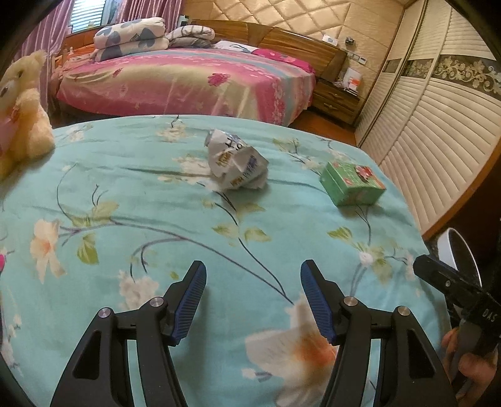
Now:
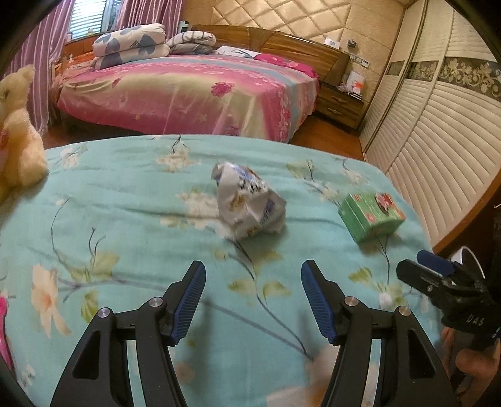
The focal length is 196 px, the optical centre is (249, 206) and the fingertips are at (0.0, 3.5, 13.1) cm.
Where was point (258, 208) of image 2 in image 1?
[241, 161]
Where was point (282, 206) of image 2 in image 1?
[264, 165]
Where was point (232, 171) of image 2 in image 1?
[221, 133]
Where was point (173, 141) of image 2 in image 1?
[172, 119]
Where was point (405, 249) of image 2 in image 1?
[387, 219]
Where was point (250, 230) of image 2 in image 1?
[235, 181]
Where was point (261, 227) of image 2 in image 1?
[245, 180]
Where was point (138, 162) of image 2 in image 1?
[140, 135]
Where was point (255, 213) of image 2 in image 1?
[239, 166]
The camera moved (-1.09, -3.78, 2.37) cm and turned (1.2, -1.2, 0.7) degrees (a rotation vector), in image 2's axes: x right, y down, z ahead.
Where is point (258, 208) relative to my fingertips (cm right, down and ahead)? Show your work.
Match in image 1: (241, 161)
Lens distortion: small
Corrected for the turn = (241, 161) rotated by (-1.2, 1.2, -0.7) degrees = (245, 165)
Disparity in y = 165 − 208 = -43 px
Pixels from centre = 165 − 206 = -41 px
Depth = (focal length × move down − pixels from centre × move ahead) ÷ disparity = (196 × (-3.78) − (-41) × 2.37) ÷ (-43) = (-740.88 − (-97.17)) ÷ (-43) = -643.71 ÷ (-43) = 15.0 cm
Right of the camera = (x − centre x) × depth ÷ focal length = (258 − 249) × 15.0 ÷ 196 = 0.7 cm
Down from the camera = (y − centre y) × depth ÷ focal length = (208 − 206) × 15.0 ÷ 196 = 0.2 cm
From the fingertips = (right, down, depth) − fingertips = (0.7, 0.2, 15.0) − (0.0, 3.5, 13.1) = (0.7, -3.3, 1.9) cm
Would the fingertips close on that exact spot? no
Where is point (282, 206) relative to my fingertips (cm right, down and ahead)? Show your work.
Match in image 1: (264, 165)
Lens distortion: small
Corrected for the turn = (264, 165) rotated by (-1.2, 1.2, -0.7) degrees = (268, 169)
Disparity in y = 169 − 206 = -37 px
Pixels from centre = 169 − 206 = -37 px
Depth = (focal length × move down − pixels from centre × move ahead) ÷ disparity = (196 × (-3.78) − (-37) × 2.37) ÷ (-37) = (-740.88 − (-87.69)) ÷ (-37) = -653.19 ÷ (-37) = 17.7 cm
Right of the camera = (x − centre x) × depth ÷ focal length = (282 − 249) × 17.7 ÷ 196 = 3.0 cm
Down from the camera = (y − centre y) × depth ÷ focal length = (206 − 206) × 17.7 ÷ 196 = 0.0 cm
From the fingertips = (right, down, depth) − fingertips = (3.0, 0.0, 17.7) − (0.0, 3.5, 13.1) = (3.0, -3.5, 4.6) cm
Would the fingertips close on that exact spot? no
